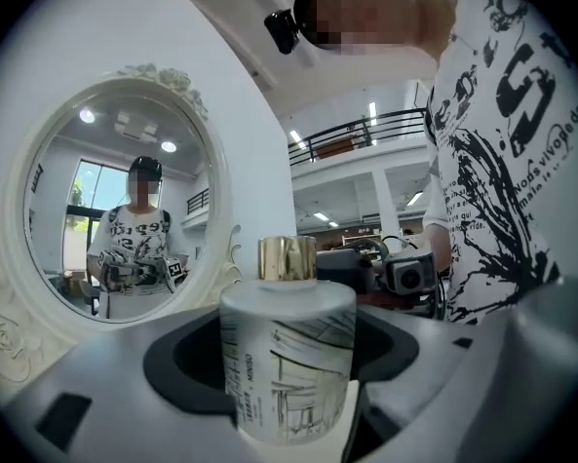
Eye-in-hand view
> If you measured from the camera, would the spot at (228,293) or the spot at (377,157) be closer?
The spot at (228,293).
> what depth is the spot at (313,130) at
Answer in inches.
Approx. 146.0 inches.
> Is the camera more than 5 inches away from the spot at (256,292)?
No.
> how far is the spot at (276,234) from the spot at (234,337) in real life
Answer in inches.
Approx. 26.9 inches.
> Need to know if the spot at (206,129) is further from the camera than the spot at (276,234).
No.
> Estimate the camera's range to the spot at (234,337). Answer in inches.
Approx. 2.7 inches.
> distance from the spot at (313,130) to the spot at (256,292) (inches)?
Approx. 186.1 inches.
